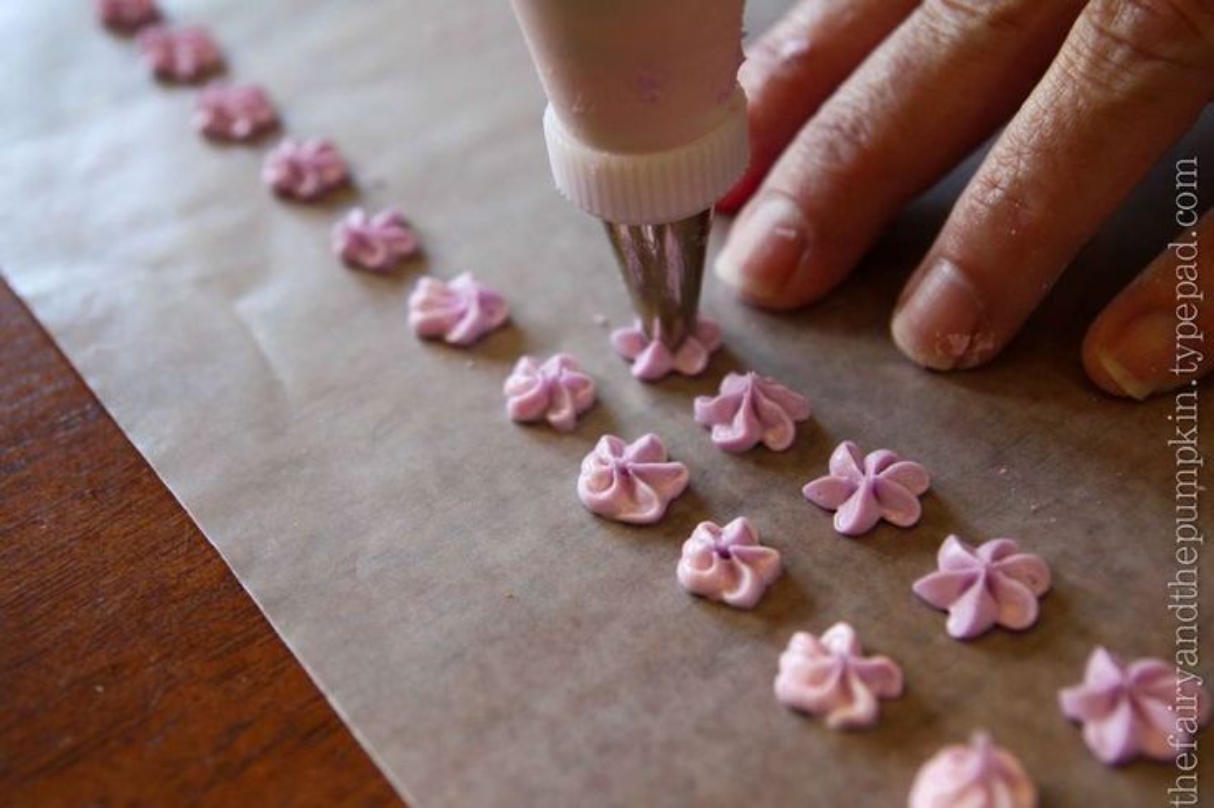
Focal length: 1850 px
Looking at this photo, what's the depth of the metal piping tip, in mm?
268 mm

